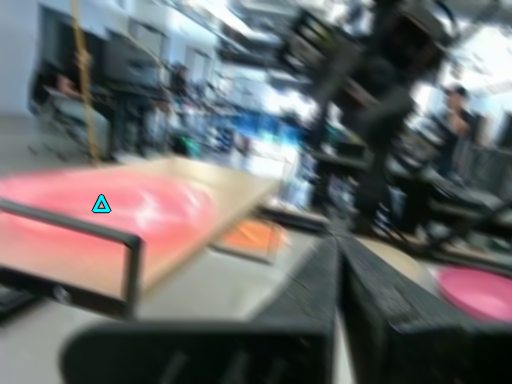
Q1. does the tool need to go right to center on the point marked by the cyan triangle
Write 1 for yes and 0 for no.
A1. 0

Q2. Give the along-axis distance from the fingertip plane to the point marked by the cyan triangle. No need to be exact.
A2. 178 mm

